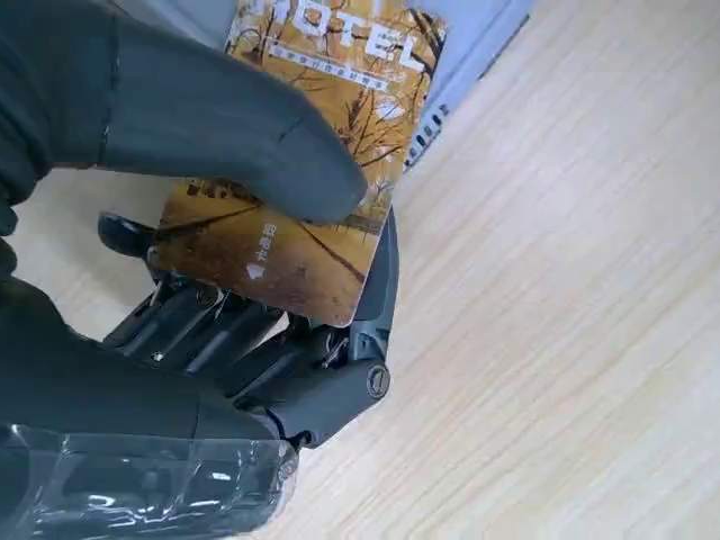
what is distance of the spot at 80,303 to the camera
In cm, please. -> approximately 16.9 cm
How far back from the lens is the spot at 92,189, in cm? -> approximately 16.6 cm
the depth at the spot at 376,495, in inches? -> approximately 8.0 in
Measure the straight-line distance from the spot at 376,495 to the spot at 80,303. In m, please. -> approximately 0.138 m
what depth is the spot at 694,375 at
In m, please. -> approximately 0.206 m
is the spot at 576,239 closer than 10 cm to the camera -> nope
